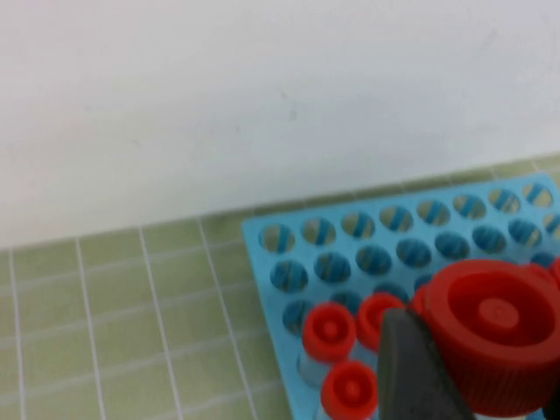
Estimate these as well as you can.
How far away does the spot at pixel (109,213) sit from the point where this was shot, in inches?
16.7 in
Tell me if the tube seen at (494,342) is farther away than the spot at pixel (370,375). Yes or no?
no
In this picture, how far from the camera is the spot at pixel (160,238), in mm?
447 mm
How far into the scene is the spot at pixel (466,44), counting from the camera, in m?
0.385 m
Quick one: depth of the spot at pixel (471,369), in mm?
101 mm
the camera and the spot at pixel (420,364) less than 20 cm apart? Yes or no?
yes
